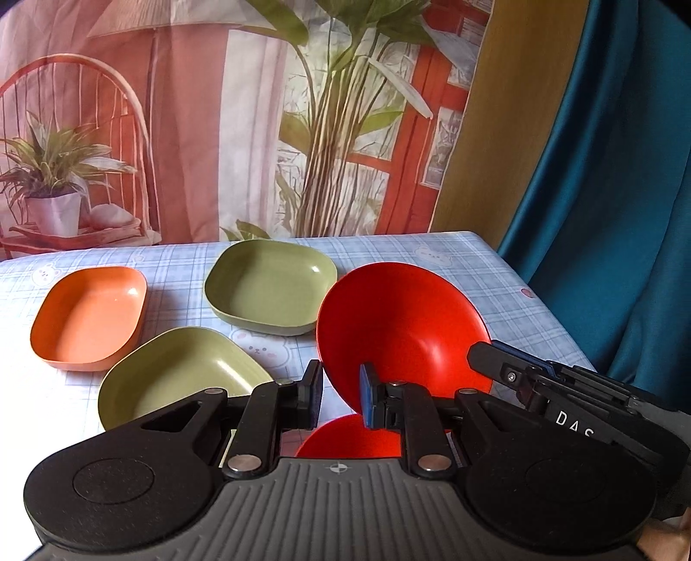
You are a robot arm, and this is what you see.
What is the depth value of the spot at pixel (390, 19)?
A: 35 centimetres
B: 55 centimetres
A
Depth estimate for the spot at pixel (165, 188), please.
A: 87 centimetres
B: 26 centimetres
C: 47 centimetres
C
I'd like the distance from the camera to the spot at pixel (158, 117).
A: 38 centimetres
B: 135 centimetres
C: 72 centimetres
A
How much further from the camera does the spot at pixel (130, 133) appear to be than the spot at pixel (451, 367)?
A: 17 centimetres
B: 11 centimetres
A
Estimate the camera's range to the spot at pixel (144, 86).
A: 21 centimetres
B: 34 centimetres
C: 8 centimetres
D: 13 centimetres
B
